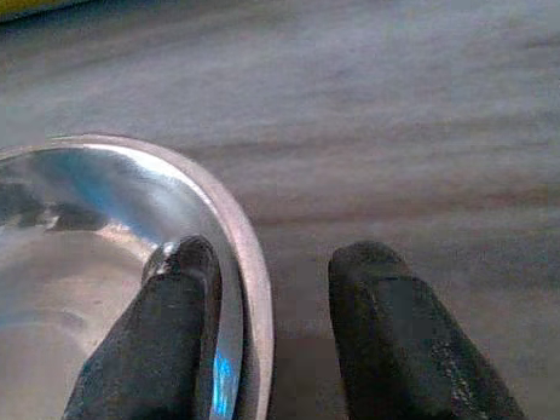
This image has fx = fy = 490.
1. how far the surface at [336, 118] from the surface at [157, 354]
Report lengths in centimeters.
12.0 centimeters.
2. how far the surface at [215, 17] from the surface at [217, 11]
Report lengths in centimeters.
0.7 centimeters.
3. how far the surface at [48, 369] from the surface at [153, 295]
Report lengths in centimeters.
8.7 centimeters.
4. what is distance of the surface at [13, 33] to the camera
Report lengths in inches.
11.3 inches.
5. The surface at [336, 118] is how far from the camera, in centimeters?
16.5 centimeters.
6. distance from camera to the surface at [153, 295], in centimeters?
7.4 centimeters.
